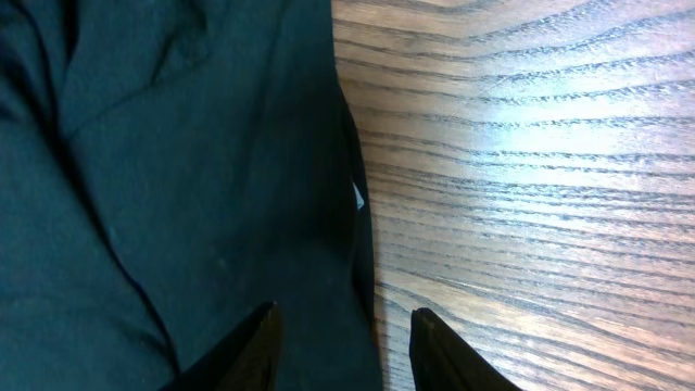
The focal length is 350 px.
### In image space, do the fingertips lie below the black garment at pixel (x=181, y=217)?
yes

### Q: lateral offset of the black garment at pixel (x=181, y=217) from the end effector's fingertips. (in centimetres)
6 left

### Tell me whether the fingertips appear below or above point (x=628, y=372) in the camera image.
above

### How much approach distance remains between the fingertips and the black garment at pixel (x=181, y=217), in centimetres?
3

